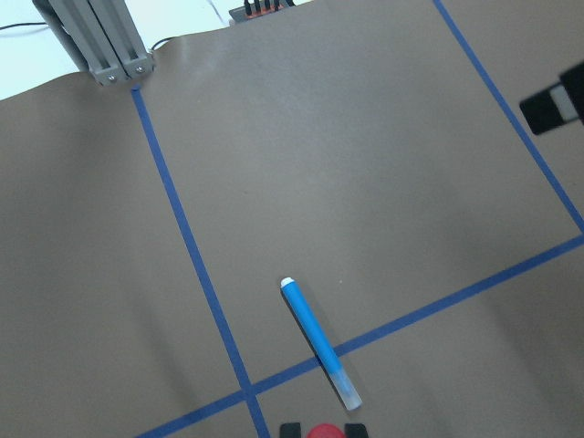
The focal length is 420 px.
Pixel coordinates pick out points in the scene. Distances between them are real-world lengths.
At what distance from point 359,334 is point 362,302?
31 mm

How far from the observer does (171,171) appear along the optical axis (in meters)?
0.467

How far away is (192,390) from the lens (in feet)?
1.300

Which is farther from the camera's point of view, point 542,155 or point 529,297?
point 542,155

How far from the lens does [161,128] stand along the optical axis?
19.01 inches

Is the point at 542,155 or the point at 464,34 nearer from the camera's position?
the point at 542,155

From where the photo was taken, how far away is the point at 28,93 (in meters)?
0.492

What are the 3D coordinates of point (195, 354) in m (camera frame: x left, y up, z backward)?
(0.092, -0.129, -0.406)

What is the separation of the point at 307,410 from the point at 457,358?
154mm

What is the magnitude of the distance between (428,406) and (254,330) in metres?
0.179

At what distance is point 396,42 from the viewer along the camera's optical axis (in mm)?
529

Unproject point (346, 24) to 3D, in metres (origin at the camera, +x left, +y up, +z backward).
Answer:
(-0.069, 0.249, -0.536)

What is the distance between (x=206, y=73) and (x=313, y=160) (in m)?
0.169

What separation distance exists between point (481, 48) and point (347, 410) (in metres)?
0.455

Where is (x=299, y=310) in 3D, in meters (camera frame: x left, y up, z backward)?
(-0.008, -0.088, -0.411)

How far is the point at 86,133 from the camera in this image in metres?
0.478

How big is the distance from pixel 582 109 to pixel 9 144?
0.536m

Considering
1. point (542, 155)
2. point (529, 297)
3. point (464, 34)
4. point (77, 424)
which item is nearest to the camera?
point (77, 424)

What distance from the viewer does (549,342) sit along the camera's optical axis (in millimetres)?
419

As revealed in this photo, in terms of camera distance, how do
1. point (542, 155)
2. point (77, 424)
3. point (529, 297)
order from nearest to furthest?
point (77, 424), point (529, 297), point (542, 155)

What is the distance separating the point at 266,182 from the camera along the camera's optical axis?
1.528 ft

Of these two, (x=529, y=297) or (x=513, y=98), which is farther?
(x=513, y=98)

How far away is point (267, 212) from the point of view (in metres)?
0.455
